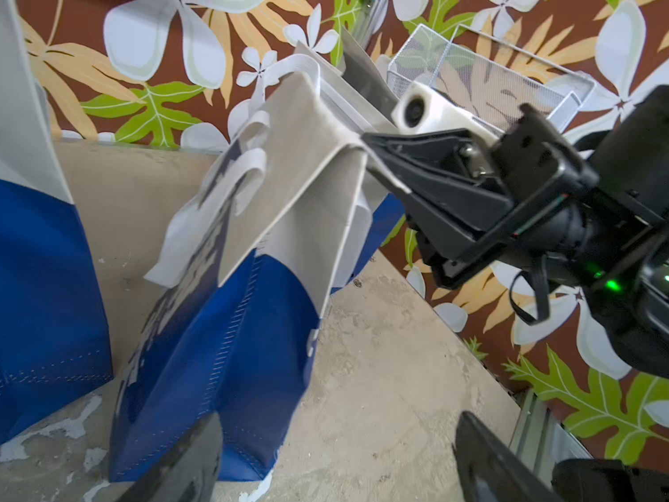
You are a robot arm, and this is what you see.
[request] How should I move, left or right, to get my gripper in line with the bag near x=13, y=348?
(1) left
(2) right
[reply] 1
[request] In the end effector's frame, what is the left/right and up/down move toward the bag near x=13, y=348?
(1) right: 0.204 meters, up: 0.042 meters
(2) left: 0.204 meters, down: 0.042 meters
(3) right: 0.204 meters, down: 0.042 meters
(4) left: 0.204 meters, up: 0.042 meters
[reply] 2
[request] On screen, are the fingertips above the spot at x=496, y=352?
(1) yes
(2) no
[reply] 2
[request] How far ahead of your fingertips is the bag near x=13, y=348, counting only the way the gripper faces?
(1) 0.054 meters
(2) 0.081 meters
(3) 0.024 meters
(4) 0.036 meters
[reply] 2
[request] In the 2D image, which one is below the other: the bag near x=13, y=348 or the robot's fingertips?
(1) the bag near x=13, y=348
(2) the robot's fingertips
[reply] 2
